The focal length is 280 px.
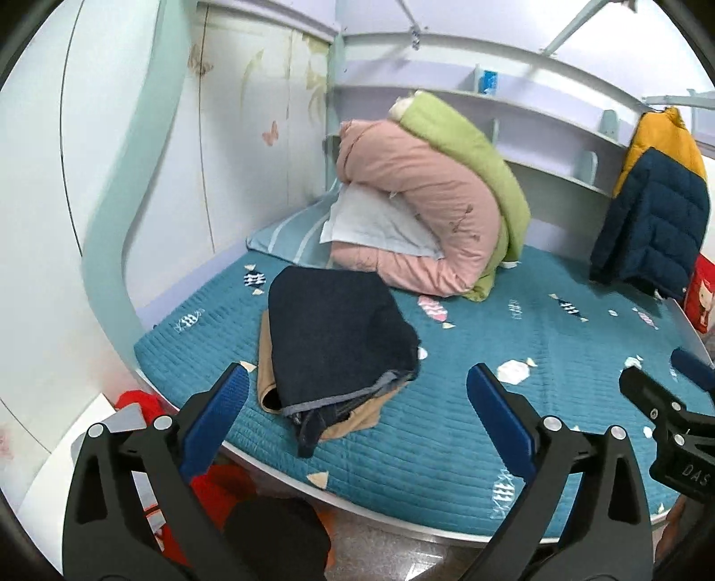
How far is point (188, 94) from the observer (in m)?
0.441

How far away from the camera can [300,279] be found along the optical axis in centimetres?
48.7

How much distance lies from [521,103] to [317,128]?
855 mm

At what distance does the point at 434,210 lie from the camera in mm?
642

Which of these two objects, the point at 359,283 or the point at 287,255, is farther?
the point at 287,255

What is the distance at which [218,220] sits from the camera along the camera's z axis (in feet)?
2.280

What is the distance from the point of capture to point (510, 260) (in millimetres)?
812

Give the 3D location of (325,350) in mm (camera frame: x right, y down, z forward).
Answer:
(-47, 91, 399)

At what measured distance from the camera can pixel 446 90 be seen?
0.775 metres

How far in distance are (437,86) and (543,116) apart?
447 millimetres

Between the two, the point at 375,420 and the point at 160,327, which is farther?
the point at 160,327

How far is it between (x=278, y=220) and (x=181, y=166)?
0.458 meters

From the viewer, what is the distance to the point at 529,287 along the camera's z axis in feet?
2.618

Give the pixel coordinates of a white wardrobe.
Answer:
(93,141)

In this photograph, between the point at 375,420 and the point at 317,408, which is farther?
the point at 375,420

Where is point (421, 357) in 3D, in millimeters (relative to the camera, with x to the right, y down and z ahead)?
(135, 143, 553)

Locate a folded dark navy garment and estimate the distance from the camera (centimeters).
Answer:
(335, 330), 43.6 centimeters

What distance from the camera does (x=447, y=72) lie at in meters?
0.808

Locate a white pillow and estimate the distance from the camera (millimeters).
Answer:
(375, 223), 708 millimeters

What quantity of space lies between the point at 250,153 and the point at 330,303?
0.578m

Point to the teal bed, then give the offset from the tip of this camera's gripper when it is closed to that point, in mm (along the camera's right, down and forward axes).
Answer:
(447, 424), offset (156, 200, 287)
